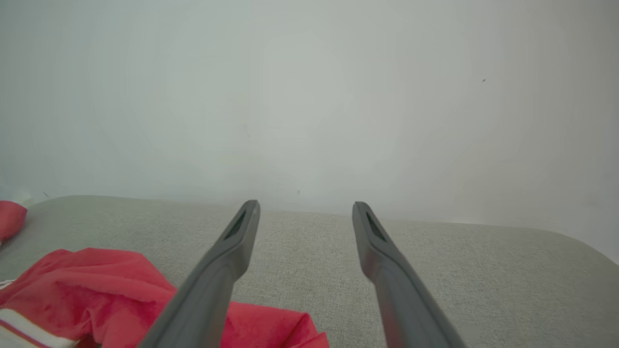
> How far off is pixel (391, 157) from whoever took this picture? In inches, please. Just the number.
23.0
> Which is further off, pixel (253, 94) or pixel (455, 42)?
pixel (253, 94)
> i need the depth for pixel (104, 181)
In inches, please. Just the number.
30.8
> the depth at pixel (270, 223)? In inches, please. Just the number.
14.9
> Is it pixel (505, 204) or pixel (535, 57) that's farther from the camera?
pixel (505, 204)
